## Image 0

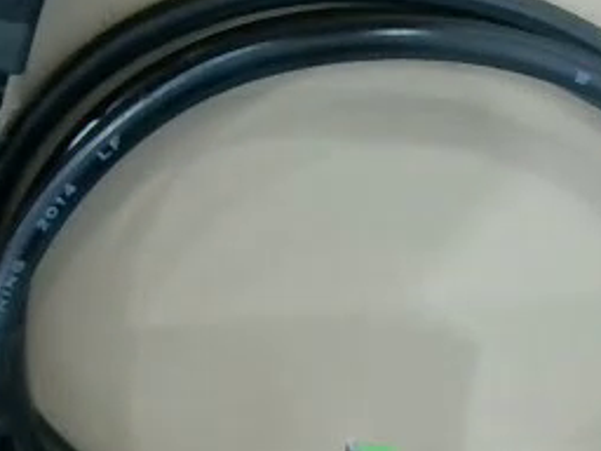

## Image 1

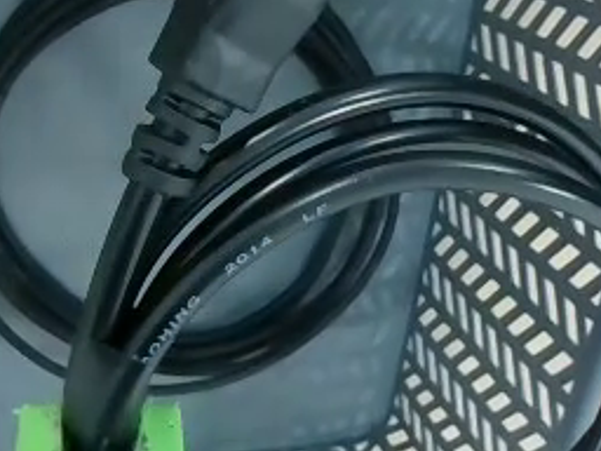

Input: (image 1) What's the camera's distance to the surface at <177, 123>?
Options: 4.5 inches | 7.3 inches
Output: 4.5 inches
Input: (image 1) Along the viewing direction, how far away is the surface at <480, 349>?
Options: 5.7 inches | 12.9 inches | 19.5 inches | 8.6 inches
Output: 12.9 inches
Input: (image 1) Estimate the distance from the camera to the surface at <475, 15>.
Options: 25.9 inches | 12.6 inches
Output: 12.6 inches
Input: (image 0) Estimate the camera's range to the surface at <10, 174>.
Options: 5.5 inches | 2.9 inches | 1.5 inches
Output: 5.5 inches
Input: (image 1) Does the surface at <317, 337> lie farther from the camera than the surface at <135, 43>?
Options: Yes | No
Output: Yes
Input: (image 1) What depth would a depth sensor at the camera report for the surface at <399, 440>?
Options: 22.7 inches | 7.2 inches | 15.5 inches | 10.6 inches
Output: 15.5 inches
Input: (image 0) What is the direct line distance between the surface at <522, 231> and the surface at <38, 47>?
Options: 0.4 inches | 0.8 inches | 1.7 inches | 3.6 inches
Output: 3.6 inches
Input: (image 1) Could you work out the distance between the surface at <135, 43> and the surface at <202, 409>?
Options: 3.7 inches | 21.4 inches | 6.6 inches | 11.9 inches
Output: 6.6 inches
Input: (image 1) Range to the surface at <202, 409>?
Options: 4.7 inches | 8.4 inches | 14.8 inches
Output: 14.8 inches
